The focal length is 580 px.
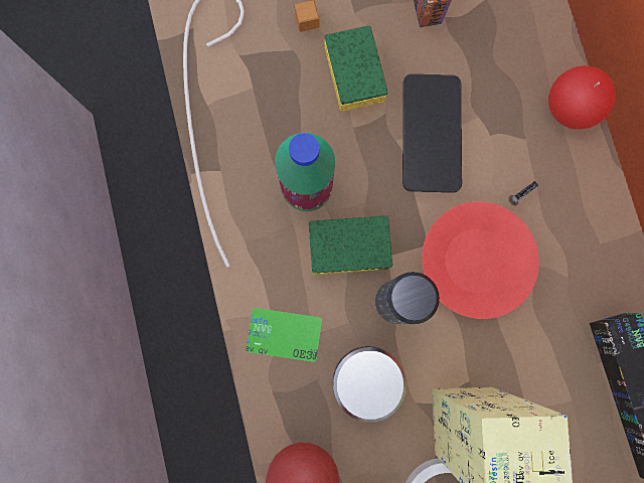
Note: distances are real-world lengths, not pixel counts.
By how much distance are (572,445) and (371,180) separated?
1.323ft

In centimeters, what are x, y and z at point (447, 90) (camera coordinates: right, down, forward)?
(16.1, -19.5, 74.5)

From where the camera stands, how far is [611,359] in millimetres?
682

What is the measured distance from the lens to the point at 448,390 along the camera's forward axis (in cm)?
67.7

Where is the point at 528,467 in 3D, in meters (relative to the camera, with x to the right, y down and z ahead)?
(0.173, 0.189, 0.483)

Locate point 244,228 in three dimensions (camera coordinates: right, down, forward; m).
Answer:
(-0.097, -0.016, 0.727)

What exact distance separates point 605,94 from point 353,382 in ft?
1.48

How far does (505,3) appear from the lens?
771 mm

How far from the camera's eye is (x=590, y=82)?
683 mm

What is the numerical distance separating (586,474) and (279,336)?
0.40 meters

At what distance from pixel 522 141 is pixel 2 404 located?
0.76 m

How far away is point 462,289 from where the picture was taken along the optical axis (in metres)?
0.71

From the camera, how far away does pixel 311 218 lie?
0.73 meters

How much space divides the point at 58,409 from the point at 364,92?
0.67 meters

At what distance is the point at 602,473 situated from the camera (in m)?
0.69

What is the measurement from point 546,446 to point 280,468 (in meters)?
0.28

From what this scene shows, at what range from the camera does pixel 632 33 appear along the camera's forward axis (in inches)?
36.17

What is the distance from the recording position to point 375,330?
711mm
